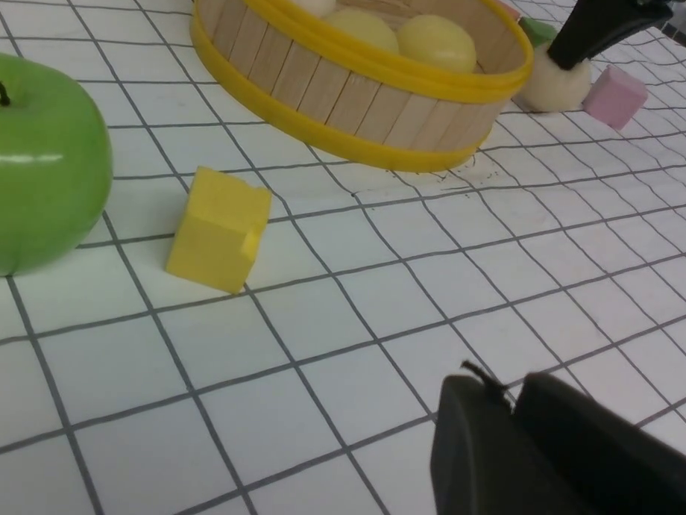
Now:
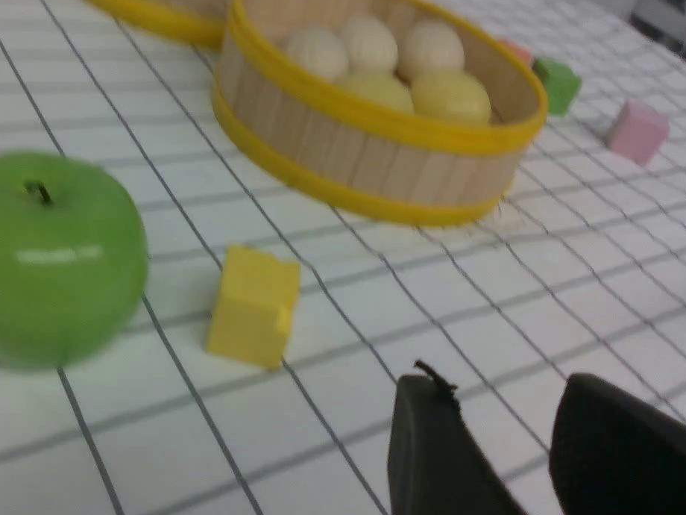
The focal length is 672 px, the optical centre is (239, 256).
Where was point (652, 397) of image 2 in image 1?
[605, 342]
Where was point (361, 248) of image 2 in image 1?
[333, 185]
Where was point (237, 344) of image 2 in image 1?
[198, 264]
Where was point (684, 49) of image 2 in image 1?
[665, 25]
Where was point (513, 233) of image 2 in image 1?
[485, 183]
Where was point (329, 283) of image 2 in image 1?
[298, 216]
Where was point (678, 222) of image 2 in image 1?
[646, 185]
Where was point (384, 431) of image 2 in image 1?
[342, 359]
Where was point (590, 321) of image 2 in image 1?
[553, 269]
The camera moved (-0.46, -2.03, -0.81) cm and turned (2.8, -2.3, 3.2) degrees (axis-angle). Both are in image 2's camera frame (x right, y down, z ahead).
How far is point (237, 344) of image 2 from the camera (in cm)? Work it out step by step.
In image 1: (198, 264)
Lens distortion: small
Without the rotation = (198, 264) rotated by (-2.8, 2.3, -3.2) degrees = (226, 298)
Shift in y = 298 - 344 = -46 px
Pixels from centre = 298 - 256 = 42 px
Depth = (focal length × move down - pixels from centre × move ahead) / shift = (672 × (-2.03) - 42 × (-0.81)) / (-46) = (-1364.16 - (-34.02)) / (-46) = -1330.14 / (-46) = 28.9 cm
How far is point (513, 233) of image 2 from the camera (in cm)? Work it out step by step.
In image 1: (485, 183)
Lens distortion: small
Without the rotation = (485, 183) rotated by (-2.8, 2.3, -3.2) degrees = (511, 201)
Shift in y = 201 - 233 = -32 px
Pixels from centre = 201 - 256 = -55 px
Depth = (focal length × move down - pixels from centre × move ahead) / shift = (672 × (-2.03) - (-55) × (-0.81)) / (-32) = (-1364.16 - 44.55) / (-32) = -1408.71 / (-32) = 44.0 cm
